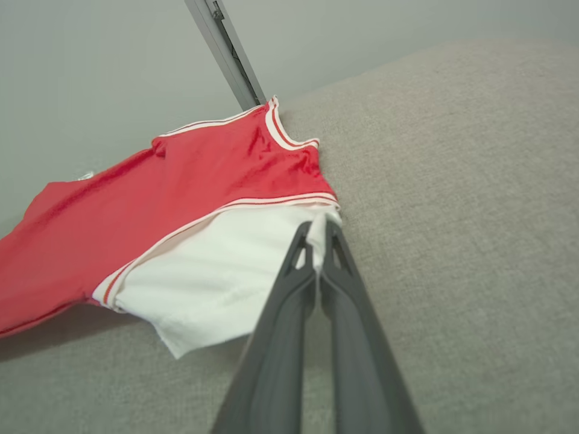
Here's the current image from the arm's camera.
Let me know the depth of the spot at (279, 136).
Somewhere near 29.6 cm.
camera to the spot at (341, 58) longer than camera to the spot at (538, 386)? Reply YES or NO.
YES
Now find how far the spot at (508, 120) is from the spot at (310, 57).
Around 54.7 cm, point to point.
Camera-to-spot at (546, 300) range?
Approximately 11.9 cm.
